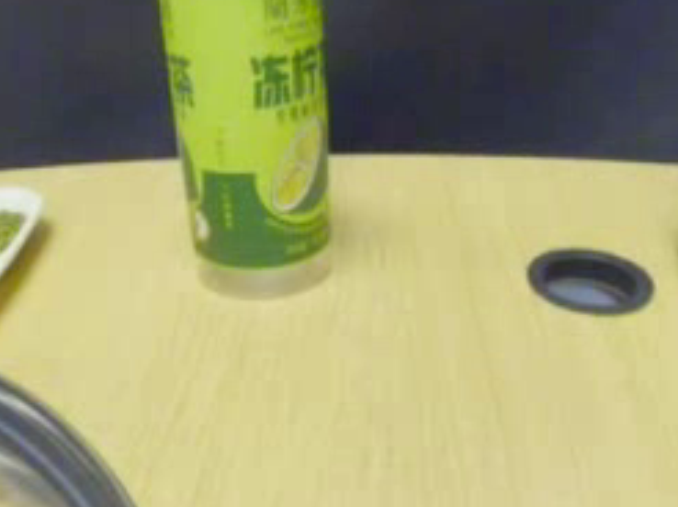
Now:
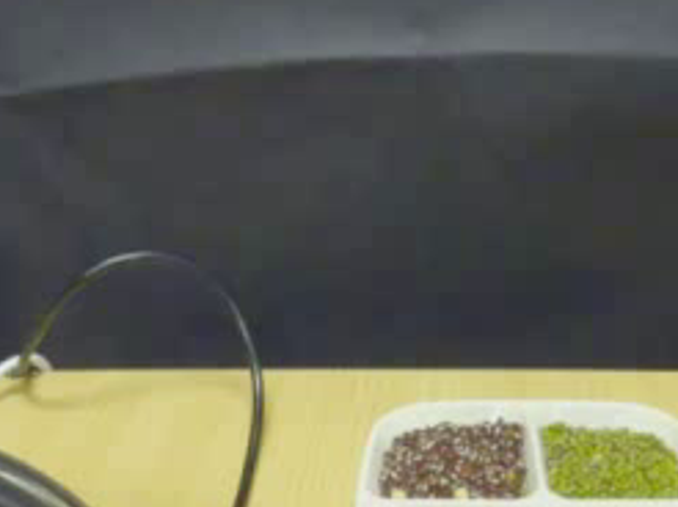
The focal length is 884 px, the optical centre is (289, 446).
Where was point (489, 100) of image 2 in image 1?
out of view
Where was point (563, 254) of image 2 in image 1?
[86, 74]
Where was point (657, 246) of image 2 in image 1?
hidden
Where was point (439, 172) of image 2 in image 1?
out of view
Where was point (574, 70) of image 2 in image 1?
out of view
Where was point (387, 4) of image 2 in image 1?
out of view
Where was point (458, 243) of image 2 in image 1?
out of view
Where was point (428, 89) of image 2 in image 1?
out of view
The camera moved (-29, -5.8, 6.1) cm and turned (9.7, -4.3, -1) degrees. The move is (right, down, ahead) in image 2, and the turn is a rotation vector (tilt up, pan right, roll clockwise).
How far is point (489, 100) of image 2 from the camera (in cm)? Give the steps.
Same point in image 1: out of view, so can't triangulate
Depth ≈ 53.5 cm
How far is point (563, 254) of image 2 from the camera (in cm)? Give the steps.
Same point in image 1: (86, 74)
Lens distortion: too large to triangulate
Depth ≈ 58.4 cm
